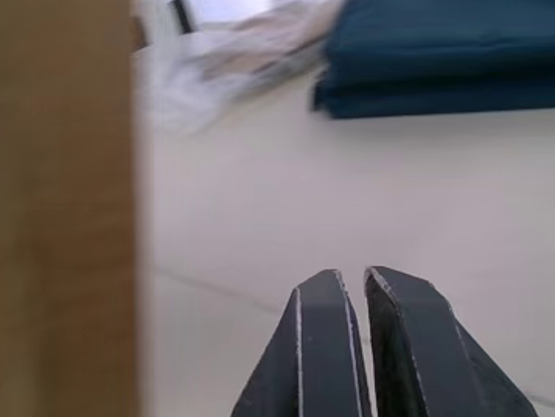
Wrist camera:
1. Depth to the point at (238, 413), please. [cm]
around 6.7 cm
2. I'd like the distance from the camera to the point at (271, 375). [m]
around 0.070 m
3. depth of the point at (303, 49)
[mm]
around 583 mm
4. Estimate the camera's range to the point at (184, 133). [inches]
around 21.4 in
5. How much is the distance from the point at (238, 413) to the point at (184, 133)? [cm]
around 49.2 cm
